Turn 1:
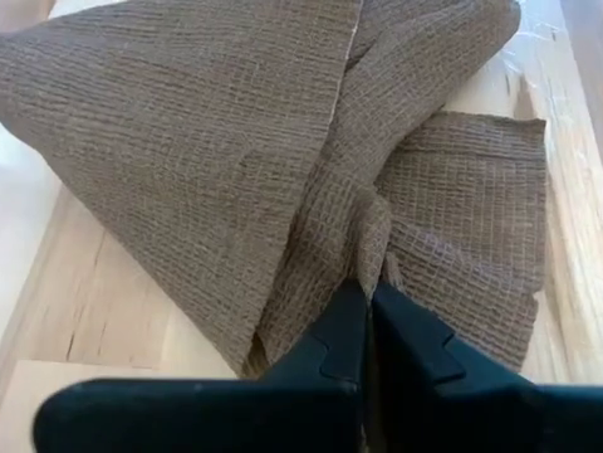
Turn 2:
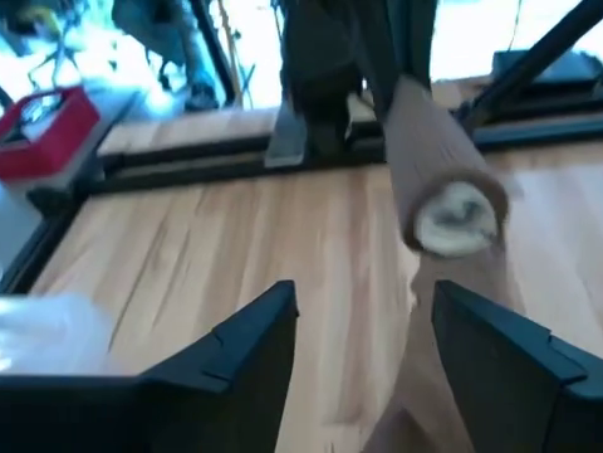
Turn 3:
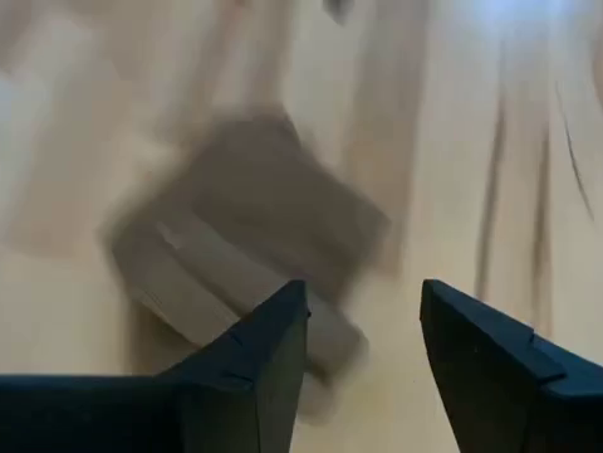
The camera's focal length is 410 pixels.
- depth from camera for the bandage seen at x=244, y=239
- 237 mm
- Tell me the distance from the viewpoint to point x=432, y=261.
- 240 mm
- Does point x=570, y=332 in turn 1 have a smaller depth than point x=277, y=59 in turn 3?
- Yep
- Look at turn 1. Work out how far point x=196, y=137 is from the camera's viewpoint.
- 124 mm
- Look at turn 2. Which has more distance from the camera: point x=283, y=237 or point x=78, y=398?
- Point x=283, y=237
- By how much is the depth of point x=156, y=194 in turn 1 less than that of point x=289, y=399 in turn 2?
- 215 mm
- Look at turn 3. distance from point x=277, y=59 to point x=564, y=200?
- 211 mm
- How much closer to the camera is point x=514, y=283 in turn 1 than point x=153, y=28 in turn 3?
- 164 mm
